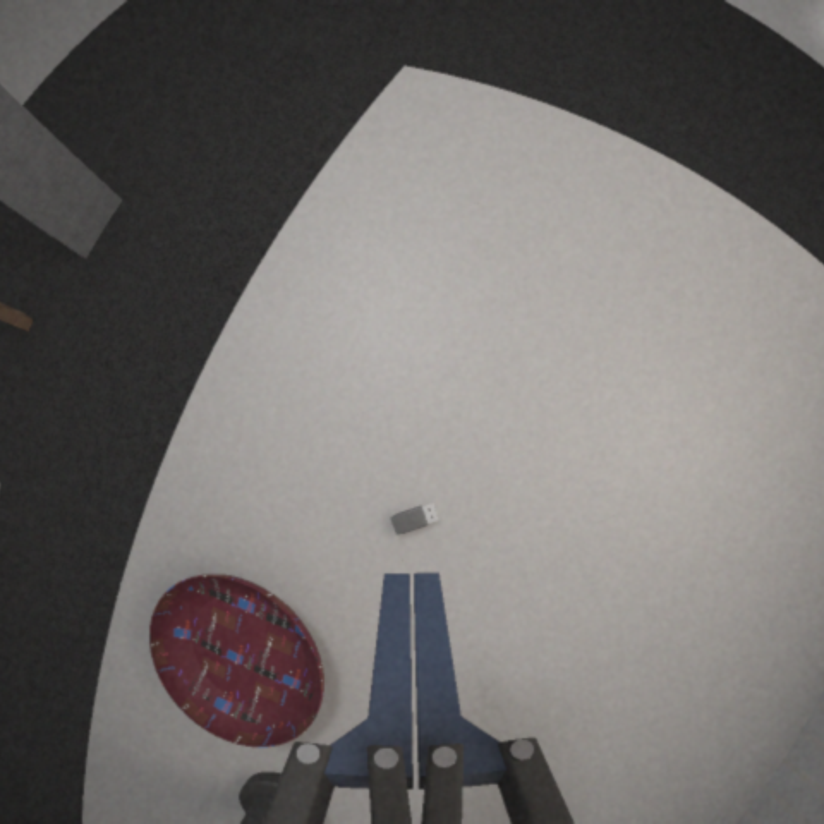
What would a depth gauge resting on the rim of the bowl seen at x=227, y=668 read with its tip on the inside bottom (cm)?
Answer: ~3.6 cm
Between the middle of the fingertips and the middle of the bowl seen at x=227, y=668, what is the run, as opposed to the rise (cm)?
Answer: ~20.8 cm
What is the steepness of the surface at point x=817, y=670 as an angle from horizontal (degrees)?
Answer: ~0 deg
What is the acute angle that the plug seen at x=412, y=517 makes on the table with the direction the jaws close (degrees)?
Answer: ~18 deg
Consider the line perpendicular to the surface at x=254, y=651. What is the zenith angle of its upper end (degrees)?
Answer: ~0 deg
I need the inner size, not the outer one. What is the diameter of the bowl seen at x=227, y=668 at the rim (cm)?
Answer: ~16.2 cm
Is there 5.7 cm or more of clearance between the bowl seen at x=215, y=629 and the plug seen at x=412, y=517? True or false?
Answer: True
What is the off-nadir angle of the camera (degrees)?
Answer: ~9 deg
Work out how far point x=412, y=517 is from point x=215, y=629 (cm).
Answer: ~21.1 cm
